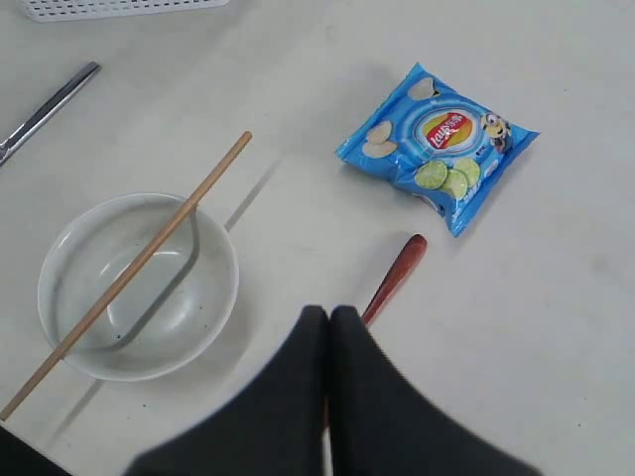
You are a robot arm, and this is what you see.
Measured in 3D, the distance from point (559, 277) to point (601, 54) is 253 mm.
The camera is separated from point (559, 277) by 401 mm.
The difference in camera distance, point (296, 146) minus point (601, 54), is -66 mm.
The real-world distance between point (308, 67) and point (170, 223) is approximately 219 mm.
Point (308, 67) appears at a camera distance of 468 mm.
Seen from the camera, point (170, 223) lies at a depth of 334 mm.
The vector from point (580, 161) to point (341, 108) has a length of 222 mm.
